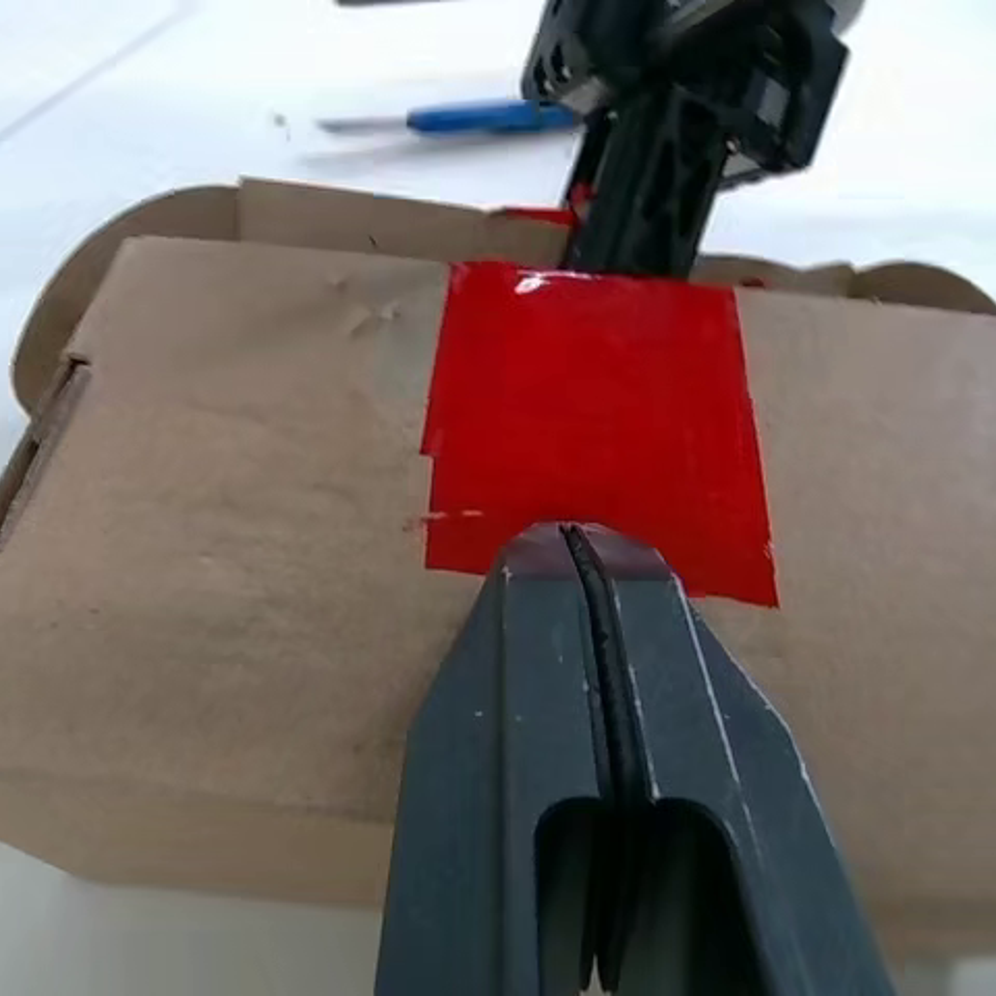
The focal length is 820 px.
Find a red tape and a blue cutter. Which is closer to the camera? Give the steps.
Red tape: pixel (594, 428), depth: about 12.0 cm
Blue cutter: pixel (465, 119), depth: about 31.8 cm
Comparison: 12.0 < 31.8
Closer to the camera: red tape
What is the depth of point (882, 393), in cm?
12.7
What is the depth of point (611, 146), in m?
0.165
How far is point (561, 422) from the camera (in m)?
0.120
